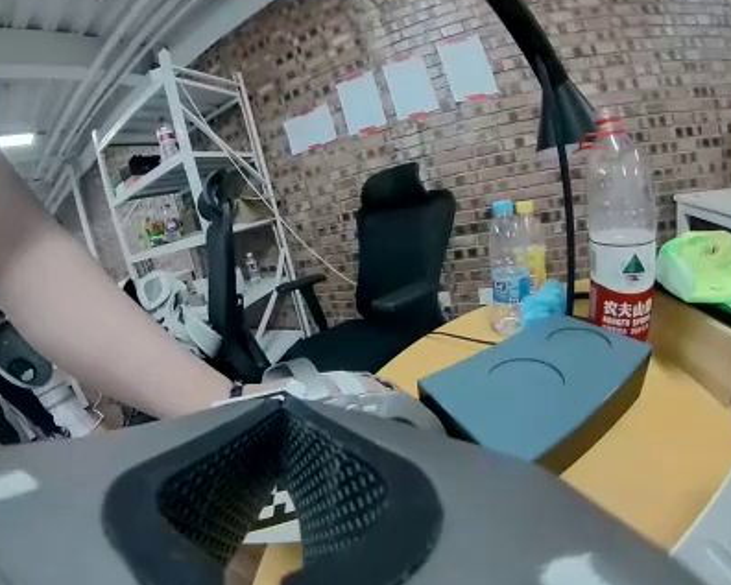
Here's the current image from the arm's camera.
How far away does the spot at pixel (89, 135) sit from the point where this was shot? Round it.
180 cm
Tell me which of the spot at pixel (106, 259) and the office chair at (405, 248) is more distant from the lens.
the spot at pixel (106, 259)
Can you tell how far the spot at pixel (331, 120) is from the camera? Round it.
133 cm
How far does the spot at pixel (244, 168) lie from the point of view of this shot? Round it.
140 cm
How far is the spot at pixel (383, 242) from me, looking through this camera? Round it.
124 cm
What's the camera's distance to the spot at pixel (120, 187)? Round it.
122 cm
Looking at this photo, what's the depth of the spot at pixel (203, 220)? Round it.
108 cm
How much distance lies between the spot at pixel (120, 187) and the office chair at (405, 248), point to point? Round it.
172 cm
